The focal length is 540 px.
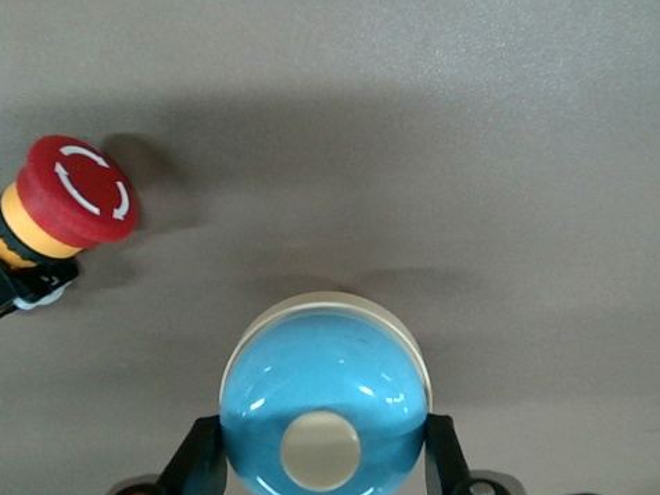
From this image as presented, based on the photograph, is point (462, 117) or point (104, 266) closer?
point (462, 117)

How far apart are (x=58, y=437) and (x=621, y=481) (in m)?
0.229

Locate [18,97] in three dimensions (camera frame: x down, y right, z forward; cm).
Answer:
(-5.1, -10.5, 18.6)

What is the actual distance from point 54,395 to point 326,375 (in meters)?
0.138

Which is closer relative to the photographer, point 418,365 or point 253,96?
point 418,365

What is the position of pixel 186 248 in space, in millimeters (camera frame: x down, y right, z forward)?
(0, -52, 196)

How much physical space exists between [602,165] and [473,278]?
0.058 m

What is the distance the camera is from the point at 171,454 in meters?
0.222

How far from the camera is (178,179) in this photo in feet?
0.623

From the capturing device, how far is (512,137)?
0.576 ft

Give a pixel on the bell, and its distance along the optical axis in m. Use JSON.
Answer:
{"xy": [326, 426], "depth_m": 0.133}

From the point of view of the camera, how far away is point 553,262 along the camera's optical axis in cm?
18.6

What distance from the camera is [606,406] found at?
0.657ft

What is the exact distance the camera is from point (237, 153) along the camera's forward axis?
185 millimetres

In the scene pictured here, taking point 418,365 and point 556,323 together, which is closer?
point 418,365

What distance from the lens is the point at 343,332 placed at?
5.68 inches

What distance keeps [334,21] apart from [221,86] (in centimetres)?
4.3

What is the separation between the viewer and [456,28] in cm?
16.8
